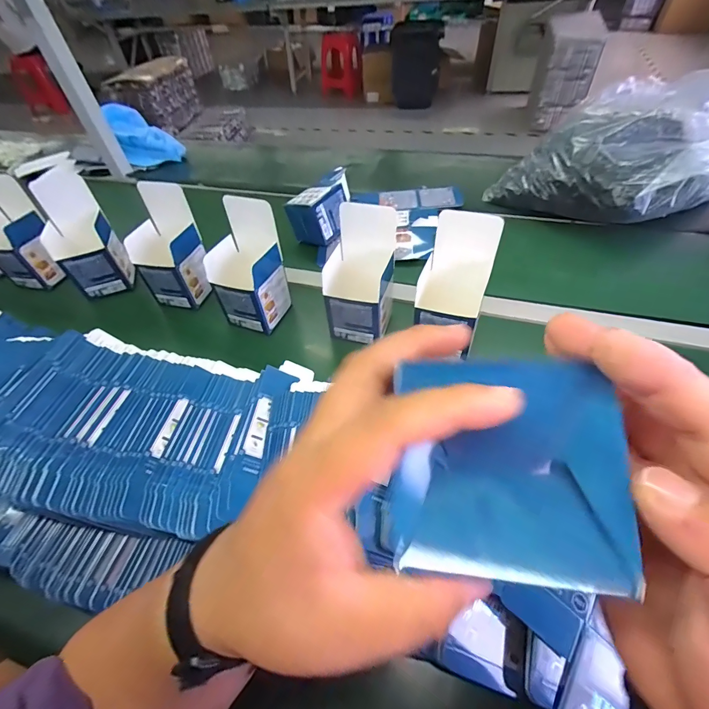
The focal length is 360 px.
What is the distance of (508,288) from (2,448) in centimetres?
88.8

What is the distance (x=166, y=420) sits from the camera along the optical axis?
1.205ft

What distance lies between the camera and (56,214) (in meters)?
0.633

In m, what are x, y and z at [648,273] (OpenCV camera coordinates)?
(0.600, -0.165, 0.732)

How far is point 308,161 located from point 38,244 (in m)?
0.685

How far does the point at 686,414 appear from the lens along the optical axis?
0.380 feet

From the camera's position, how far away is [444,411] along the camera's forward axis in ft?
0.407

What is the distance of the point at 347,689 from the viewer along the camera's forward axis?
0.303m

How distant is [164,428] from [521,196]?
0.763m

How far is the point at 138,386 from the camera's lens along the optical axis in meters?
0.377

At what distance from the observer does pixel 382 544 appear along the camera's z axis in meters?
0.130

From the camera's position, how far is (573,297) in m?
0.808

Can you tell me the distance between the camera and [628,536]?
12.2 centimetres

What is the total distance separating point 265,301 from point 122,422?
0.863 feet

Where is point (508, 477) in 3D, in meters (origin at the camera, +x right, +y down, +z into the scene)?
(0.062, 0.050, 0.145)

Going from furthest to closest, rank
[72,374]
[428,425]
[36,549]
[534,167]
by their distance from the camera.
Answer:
[534,167] > [72,374] > [36,549] > [428,425]

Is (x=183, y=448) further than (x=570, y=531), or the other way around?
(x=183, y=448)

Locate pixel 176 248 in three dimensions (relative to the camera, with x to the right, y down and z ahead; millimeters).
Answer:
(-281, -167, 566)

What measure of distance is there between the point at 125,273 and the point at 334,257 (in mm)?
428

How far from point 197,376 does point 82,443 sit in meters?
0.118

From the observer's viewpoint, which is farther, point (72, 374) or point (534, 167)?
point (534, 167)

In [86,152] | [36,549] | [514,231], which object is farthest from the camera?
[86,152]
